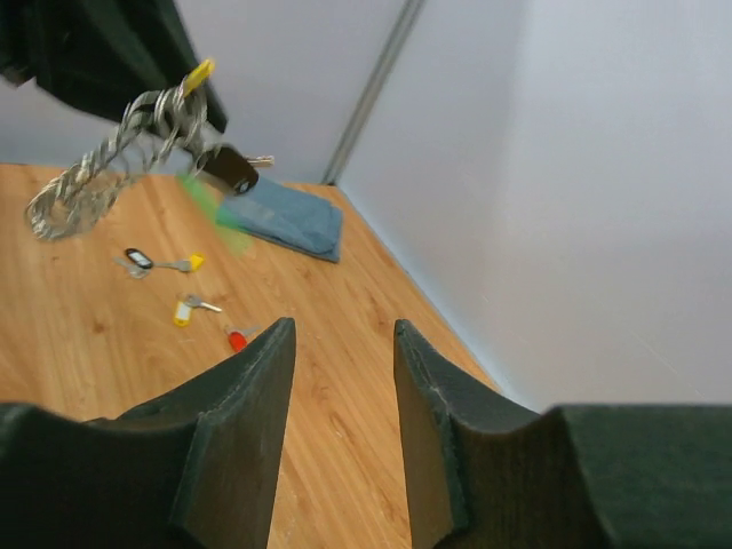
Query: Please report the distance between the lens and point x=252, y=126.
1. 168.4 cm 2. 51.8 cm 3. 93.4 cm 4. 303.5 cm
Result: 3.
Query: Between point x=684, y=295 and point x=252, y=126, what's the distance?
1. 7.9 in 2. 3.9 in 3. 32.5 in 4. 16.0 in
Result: 3.
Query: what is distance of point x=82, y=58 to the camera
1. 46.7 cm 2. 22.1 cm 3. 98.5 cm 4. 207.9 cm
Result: 2.
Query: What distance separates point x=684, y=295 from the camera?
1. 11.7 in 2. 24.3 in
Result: 2.
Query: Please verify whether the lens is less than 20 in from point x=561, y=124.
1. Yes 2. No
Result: 2.
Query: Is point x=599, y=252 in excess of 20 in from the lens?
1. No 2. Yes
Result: 2.
